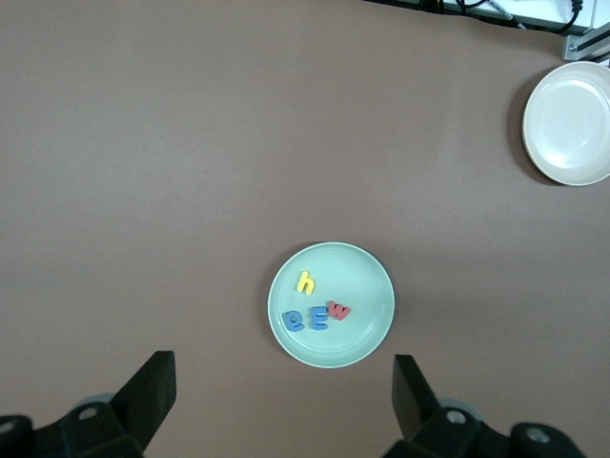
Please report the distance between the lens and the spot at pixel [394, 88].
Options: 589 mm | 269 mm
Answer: 589 mm
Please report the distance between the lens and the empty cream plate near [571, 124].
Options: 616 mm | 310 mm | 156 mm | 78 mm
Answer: 616 mm
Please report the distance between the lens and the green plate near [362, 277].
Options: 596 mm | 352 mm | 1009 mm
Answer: 596 mm
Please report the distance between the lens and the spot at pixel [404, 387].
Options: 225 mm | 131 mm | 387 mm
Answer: 131 mm
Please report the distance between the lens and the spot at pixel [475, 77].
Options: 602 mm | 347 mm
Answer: 602 mm
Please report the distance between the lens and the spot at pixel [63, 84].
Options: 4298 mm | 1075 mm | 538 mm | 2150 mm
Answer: 538 mm
